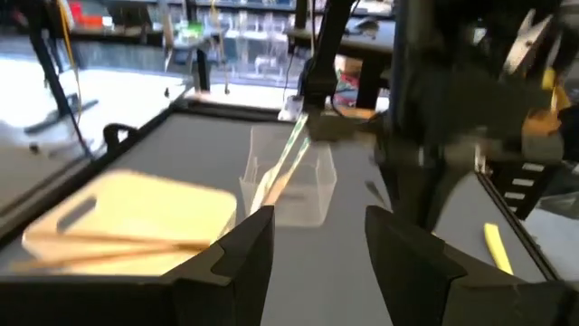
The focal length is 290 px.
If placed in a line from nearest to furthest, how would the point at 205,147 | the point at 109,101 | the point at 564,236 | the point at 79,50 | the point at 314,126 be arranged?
the point at 314,126, the point at 205,147, the point at 564,236, the point at 109,101, the point at 79,50

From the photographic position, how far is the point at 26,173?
1.925m

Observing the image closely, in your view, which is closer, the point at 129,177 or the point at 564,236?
the point at 129,177

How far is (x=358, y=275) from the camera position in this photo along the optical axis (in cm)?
37.8

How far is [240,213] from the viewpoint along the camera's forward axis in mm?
467

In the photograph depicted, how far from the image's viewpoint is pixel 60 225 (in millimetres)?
343

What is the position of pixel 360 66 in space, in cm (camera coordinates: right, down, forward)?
(23.9, -34.8, 102.3)

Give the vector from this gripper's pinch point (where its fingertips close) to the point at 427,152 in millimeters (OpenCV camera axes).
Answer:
(86, -29, 99)

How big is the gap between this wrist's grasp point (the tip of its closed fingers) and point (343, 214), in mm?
379

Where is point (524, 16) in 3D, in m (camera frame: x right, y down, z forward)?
(0.139, -0.090, 0.174)

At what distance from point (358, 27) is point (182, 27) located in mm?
1604

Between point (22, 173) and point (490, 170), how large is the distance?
2579 mm

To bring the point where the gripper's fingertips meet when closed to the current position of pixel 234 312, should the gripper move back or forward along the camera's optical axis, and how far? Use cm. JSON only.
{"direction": "back", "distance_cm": 5.1}

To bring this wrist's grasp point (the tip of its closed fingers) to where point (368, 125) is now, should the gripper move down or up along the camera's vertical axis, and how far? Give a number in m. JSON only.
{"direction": "up", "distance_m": 0.051}

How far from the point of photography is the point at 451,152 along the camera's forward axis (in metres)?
0.203

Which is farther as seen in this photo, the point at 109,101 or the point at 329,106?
the point at 109,101

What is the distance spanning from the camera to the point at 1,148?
2.171 m

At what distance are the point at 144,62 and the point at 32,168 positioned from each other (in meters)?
1.984

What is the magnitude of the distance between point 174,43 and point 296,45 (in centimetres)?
117.1

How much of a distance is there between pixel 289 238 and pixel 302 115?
1.327 ft

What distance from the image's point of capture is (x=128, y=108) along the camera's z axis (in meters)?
2.909

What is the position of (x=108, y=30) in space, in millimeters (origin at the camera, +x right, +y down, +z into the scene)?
(-1258, -927, 1980)

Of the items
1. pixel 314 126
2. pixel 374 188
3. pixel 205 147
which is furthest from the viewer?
pixel 205 147

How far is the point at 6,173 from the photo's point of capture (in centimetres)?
191.2

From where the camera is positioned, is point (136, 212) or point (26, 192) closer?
point (136, 212)

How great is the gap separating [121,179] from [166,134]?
0.290 m

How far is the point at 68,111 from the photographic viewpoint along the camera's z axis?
258.3 cm
